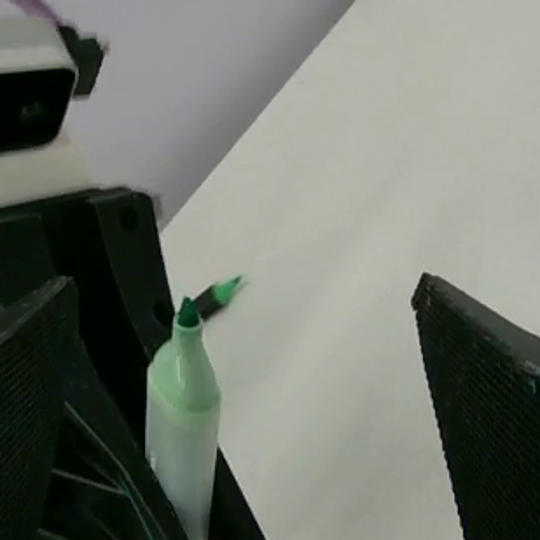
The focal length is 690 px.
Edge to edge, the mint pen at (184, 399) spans 1.9 cm.
